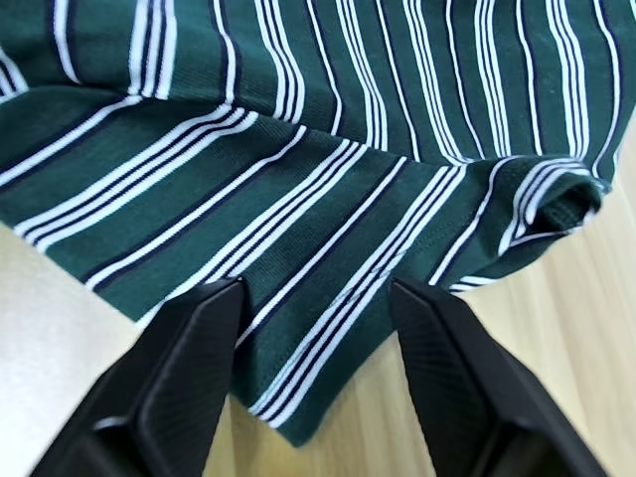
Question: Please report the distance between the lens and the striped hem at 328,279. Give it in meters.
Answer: 0.114 m

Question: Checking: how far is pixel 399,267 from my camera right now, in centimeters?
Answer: 11.8 cm

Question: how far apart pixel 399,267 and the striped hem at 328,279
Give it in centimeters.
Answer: 2.9 cm

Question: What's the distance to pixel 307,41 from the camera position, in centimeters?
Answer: 13.5 cm

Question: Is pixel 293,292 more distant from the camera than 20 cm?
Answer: nope

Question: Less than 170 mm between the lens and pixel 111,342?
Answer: yep

